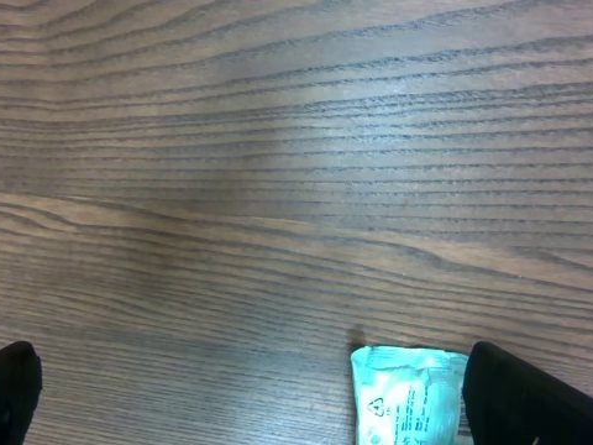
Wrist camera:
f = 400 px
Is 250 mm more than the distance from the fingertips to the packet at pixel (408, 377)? Yes
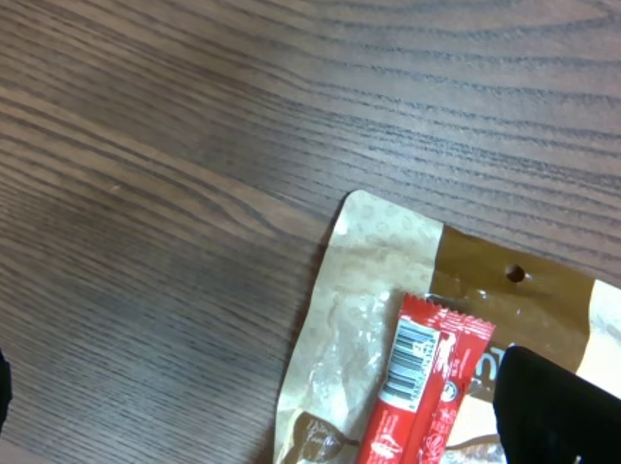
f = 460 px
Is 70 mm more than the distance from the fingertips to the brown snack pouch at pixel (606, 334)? No
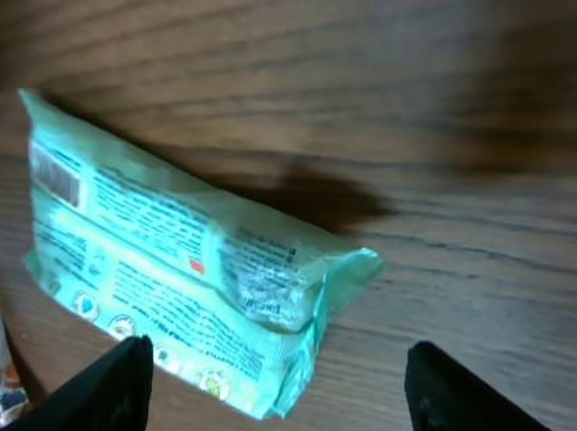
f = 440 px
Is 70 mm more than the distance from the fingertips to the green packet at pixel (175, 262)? Yes
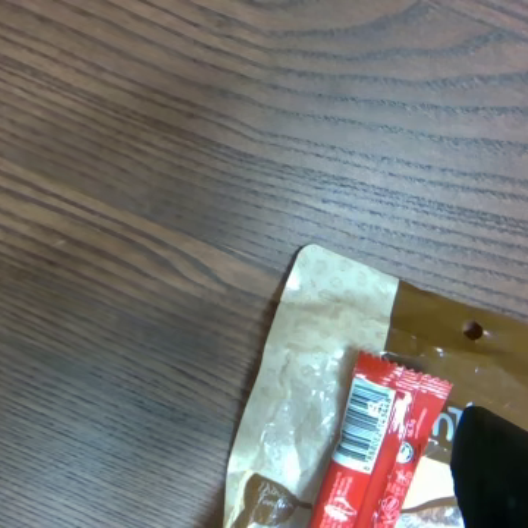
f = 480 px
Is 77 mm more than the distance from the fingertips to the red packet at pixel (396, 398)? No
